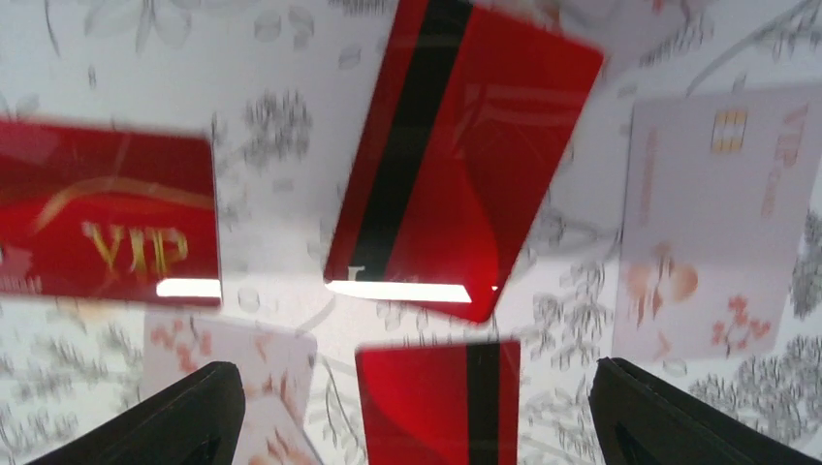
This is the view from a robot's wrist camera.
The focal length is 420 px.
Input: A point further along the ray from the red VIP card near (110, 215) past the pale VIP card near (726, 149) lies on which side of the pale VIP card near (726, 149), right or left?
Output: right
Input: A guess about which side of the pale VIP card near (726, 149) the red VIP card near (110, 215) is on turned out correct. Which side was guessed, left or right?
Output: left
